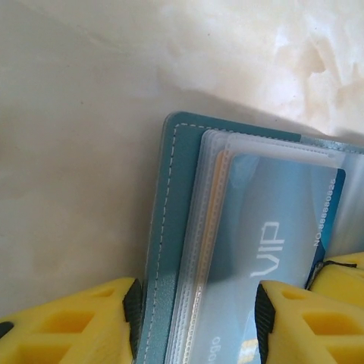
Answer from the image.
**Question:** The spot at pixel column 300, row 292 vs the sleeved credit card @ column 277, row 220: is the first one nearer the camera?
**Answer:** yes

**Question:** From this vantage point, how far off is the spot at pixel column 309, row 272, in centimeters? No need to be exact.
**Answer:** 12

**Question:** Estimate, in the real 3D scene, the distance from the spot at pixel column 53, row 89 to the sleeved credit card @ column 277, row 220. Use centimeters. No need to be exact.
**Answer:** 8

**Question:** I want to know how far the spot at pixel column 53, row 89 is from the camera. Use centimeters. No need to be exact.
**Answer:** 8

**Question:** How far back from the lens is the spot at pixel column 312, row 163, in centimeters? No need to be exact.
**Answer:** 10

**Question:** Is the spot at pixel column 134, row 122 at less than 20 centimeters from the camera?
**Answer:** yes

